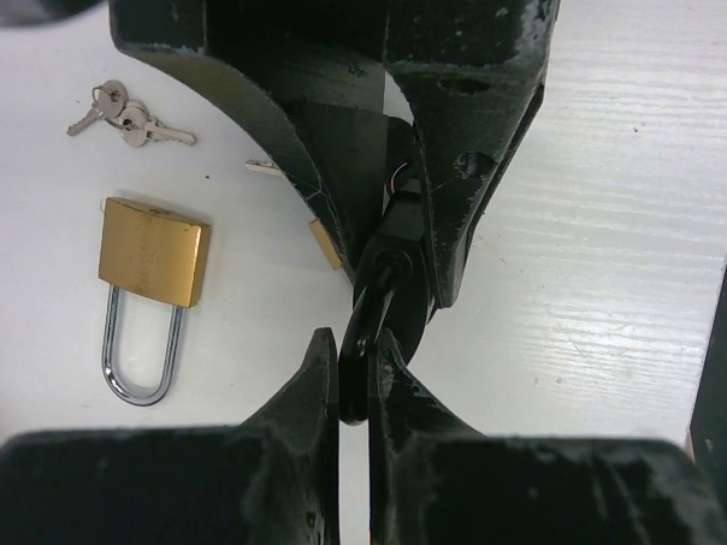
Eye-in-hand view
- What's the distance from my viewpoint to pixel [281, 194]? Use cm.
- 21.8 centimeters, roughly.
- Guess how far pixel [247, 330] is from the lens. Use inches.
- Around 9.3 inches.
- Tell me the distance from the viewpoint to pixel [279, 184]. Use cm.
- That's 21.7 centimeters.
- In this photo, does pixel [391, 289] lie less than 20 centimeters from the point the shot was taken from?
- yes
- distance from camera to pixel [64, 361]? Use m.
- 0.266 meters or so.
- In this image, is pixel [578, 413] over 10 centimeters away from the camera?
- yes
